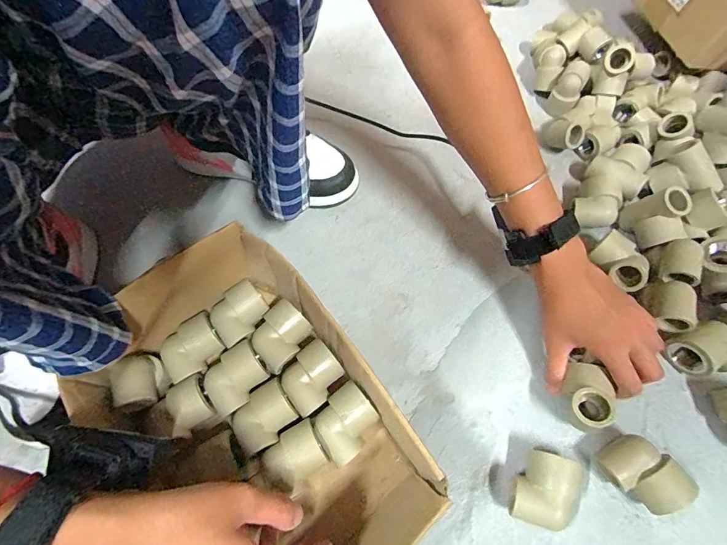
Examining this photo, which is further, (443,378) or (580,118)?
(580,118)

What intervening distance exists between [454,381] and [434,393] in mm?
24

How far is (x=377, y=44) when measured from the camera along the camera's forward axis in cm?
60.0

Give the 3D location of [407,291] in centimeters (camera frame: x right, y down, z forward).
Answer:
(5.1, 2.2, 44.3)

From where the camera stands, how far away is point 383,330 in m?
0.424

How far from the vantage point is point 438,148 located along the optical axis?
20.86 inches

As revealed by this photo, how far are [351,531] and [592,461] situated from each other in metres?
0.232

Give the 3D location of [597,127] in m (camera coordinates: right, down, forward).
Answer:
(0.313, -0.194, 0.515)

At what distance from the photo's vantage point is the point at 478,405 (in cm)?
38.9

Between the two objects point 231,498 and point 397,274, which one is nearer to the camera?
point 231,498

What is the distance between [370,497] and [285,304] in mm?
197

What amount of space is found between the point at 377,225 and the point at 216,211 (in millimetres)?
210

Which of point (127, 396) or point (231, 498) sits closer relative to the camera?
point (231, 498)

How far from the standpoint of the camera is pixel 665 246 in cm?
41.5

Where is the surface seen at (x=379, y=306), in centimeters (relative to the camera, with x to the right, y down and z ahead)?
(1.8, 3.8, 43.6)

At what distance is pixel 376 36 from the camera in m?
0.598

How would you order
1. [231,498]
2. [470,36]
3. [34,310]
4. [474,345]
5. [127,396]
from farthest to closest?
[474,345] > [127,396] > [470,36] > [231,498] > [34,310]

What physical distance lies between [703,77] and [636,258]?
1.096 ft

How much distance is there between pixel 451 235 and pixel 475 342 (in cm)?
13.5

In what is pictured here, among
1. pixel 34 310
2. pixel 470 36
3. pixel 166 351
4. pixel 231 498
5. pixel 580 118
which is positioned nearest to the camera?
pixel 34 310

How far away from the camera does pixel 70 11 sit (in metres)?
0.156

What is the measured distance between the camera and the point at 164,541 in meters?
0.216

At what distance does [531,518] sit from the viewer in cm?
32.4
